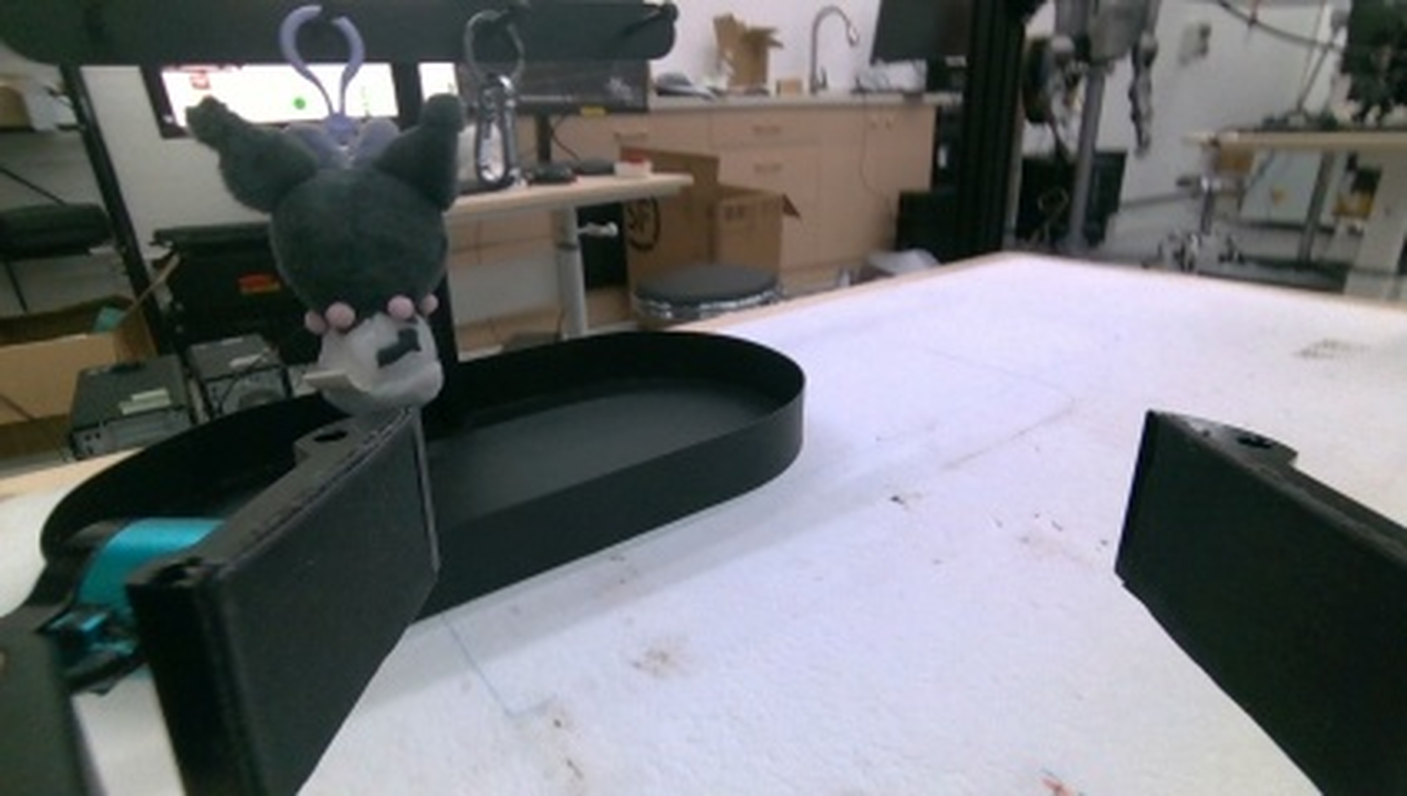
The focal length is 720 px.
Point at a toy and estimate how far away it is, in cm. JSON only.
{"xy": [353, 200], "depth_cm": 27.4}
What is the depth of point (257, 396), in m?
1.472
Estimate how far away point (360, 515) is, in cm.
7.5
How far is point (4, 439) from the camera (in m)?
1.850
